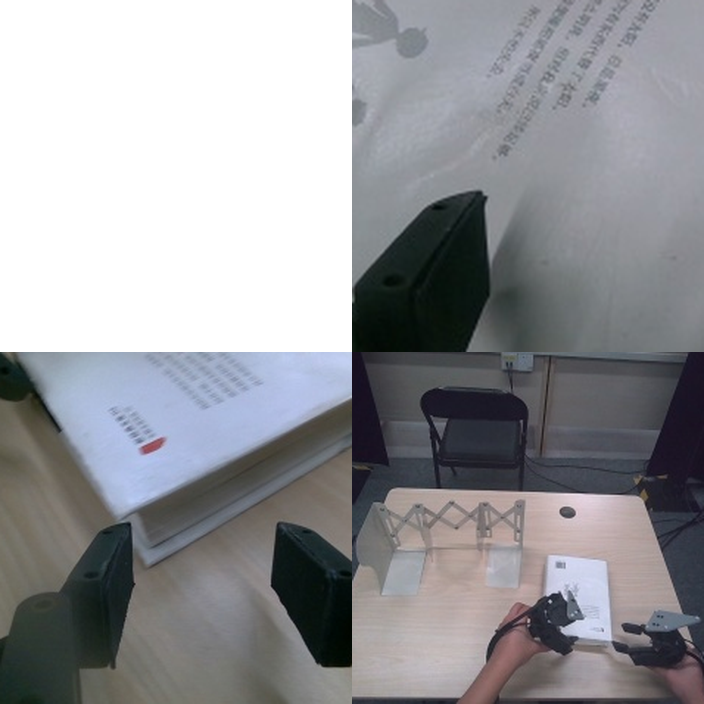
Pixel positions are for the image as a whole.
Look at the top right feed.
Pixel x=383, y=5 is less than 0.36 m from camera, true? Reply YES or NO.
YES.
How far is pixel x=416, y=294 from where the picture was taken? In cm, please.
About 6.8 cm.
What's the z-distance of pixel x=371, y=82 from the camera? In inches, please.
About 6.1 in.
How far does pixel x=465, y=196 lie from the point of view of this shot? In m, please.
About 0.095 m.
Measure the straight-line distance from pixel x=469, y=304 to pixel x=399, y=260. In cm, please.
About 1.7 cm.
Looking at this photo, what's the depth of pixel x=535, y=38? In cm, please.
About 13.6 cm.
